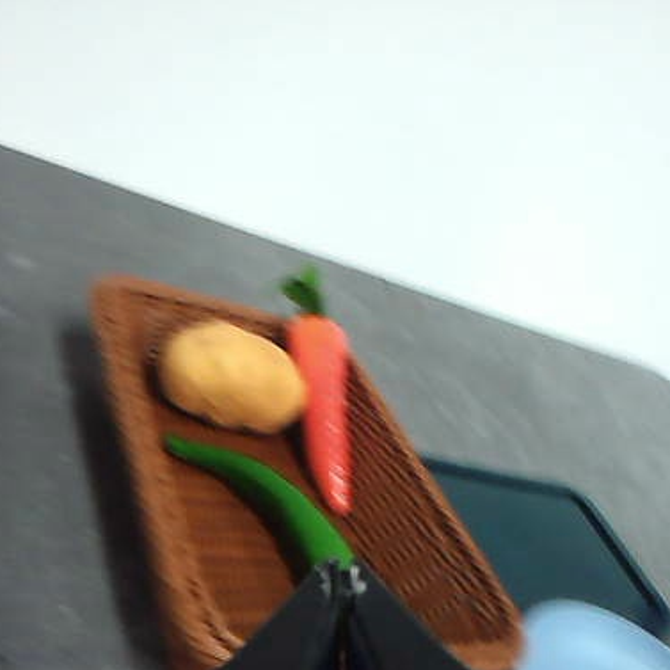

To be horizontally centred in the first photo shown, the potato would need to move right.
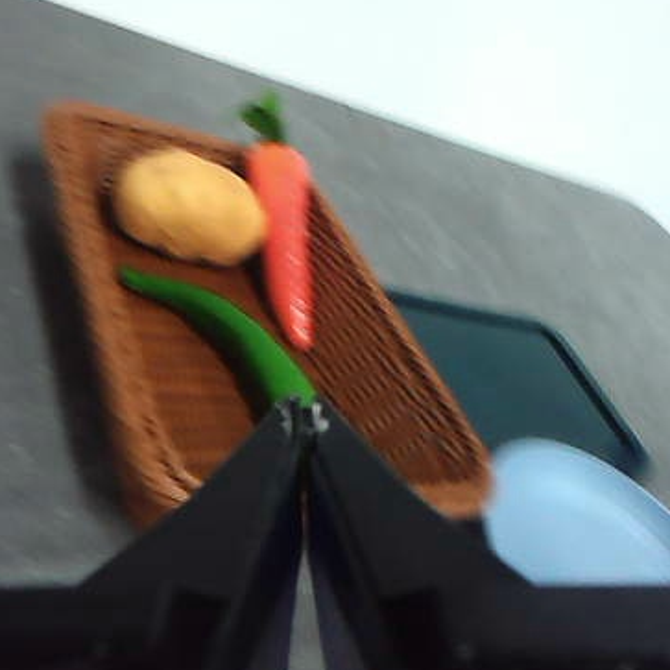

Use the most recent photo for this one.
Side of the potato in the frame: left.
